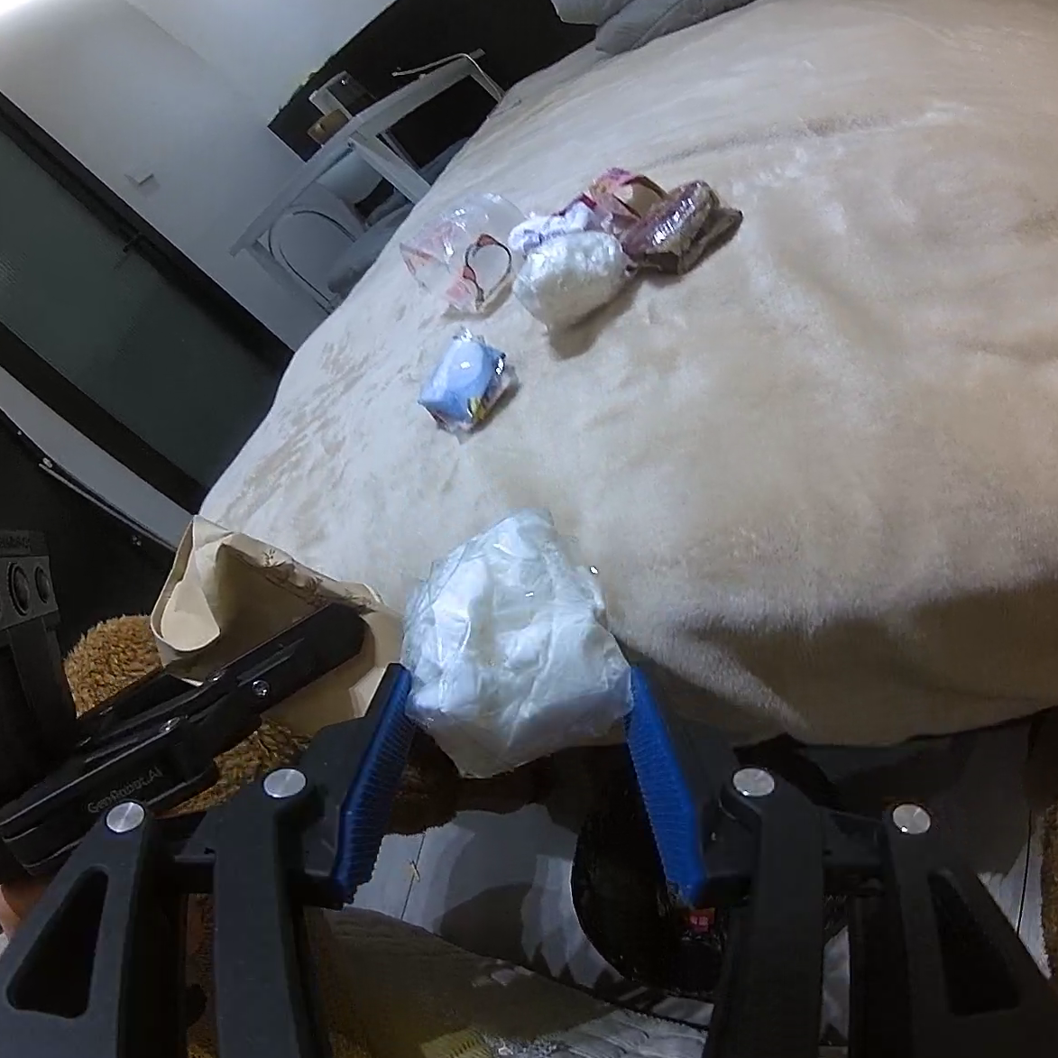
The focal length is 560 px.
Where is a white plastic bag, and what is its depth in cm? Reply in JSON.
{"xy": [513, 659], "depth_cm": 10.8}
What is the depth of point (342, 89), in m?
1.333
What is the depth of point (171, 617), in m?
0.170
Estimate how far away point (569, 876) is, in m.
0.589
